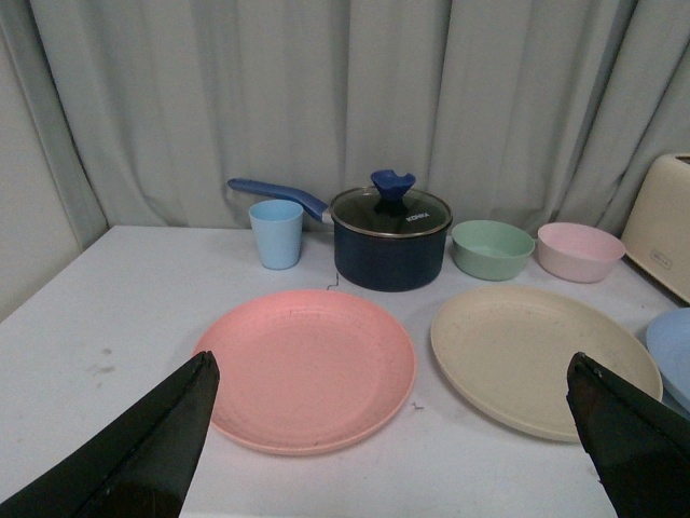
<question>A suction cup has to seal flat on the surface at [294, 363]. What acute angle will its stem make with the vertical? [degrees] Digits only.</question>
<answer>1</answer>
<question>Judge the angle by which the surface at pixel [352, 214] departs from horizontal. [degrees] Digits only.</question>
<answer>3</answer>
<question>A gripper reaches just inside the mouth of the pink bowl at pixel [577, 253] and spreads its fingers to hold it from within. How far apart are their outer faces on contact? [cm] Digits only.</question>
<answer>12</answer>
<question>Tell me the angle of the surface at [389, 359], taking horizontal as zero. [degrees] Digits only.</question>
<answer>27</answer>
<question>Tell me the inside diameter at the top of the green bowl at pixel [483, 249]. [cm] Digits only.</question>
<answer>11</answer>
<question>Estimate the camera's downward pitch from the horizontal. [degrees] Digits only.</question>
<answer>30</answer>
